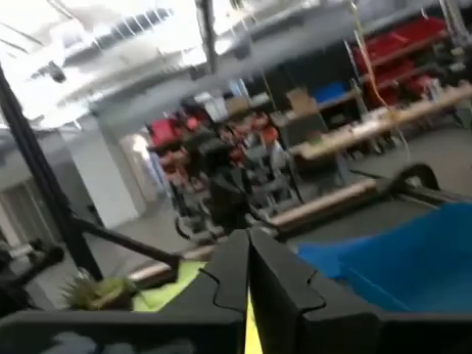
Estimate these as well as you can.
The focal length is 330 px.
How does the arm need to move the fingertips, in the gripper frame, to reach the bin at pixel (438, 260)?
right 11.3 inches, down 7.5 inches, forward 11.1 inches
